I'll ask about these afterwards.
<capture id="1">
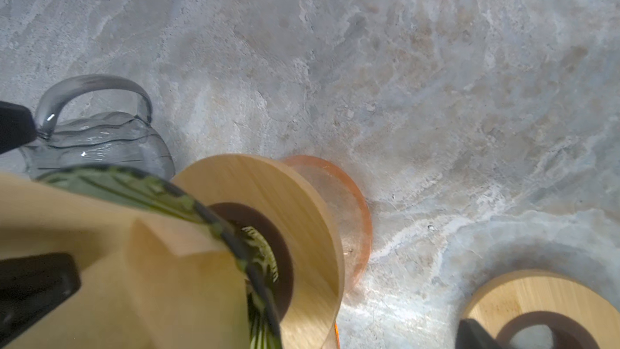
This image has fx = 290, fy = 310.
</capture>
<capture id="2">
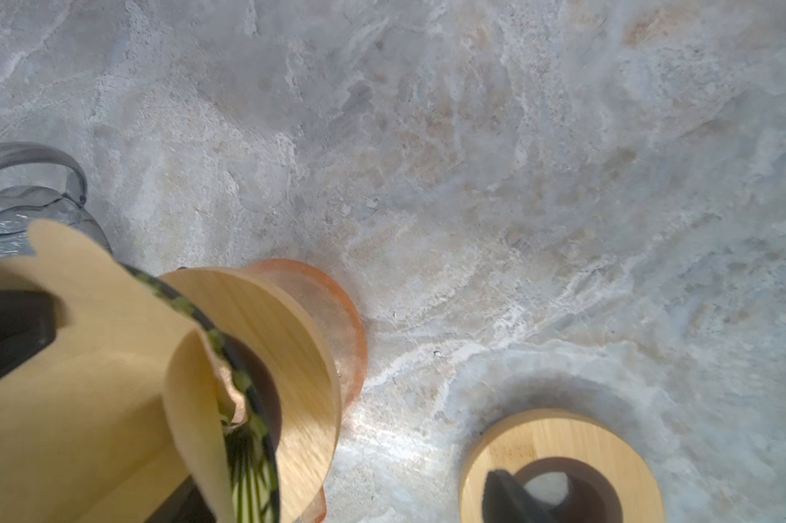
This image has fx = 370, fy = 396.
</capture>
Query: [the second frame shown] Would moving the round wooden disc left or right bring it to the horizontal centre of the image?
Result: Right.
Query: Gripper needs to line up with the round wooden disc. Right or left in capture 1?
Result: Right.
